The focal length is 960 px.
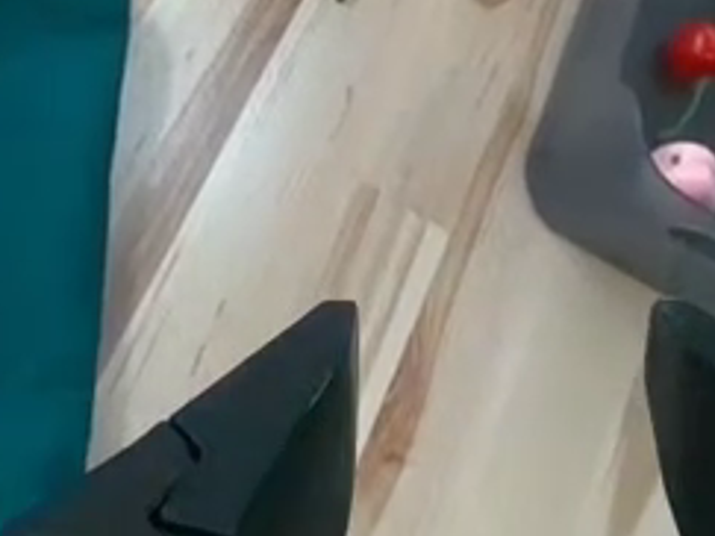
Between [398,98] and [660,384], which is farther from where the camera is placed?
[398,98]

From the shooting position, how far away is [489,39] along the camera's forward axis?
376mm

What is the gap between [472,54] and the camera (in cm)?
37.2

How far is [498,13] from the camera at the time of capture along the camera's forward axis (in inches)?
14.99

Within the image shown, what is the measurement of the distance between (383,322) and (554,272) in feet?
0.249

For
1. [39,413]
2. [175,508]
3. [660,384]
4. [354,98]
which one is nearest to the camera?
[175,508]

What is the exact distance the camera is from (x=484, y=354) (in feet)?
1.155

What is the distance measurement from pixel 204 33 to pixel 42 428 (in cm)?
14.0

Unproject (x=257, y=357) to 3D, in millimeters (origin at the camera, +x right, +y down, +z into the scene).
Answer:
(-9, 8, 91)

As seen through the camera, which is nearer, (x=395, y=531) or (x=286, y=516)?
(x=286, y=516)

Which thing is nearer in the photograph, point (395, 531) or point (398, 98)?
point (395, 531)

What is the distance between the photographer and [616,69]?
0.323 metres

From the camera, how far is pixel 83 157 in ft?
0.979

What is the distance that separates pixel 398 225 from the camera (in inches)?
13.68

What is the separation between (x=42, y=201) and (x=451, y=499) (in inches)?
6.60

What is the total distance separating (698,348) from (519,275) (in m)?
0.274

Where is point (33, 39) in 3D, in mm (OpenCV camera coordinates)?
(-99, -71, 297)

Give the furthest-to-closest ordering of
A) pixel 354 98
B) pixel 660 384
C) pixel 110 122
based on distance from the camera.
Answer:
pixel 354 98
pixel 110 122
pixel 660 384

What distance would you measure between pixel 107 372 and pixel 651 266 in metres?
0.201

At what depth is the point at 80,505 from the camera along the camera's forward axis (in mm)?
65

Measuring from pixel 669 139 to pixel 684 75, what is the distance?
0.096ft

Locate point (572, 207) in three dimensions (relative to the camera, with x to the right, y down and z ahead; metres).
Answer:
(0.081, -0.023, 0.353)

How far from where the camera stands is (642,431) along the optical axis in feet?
1.224
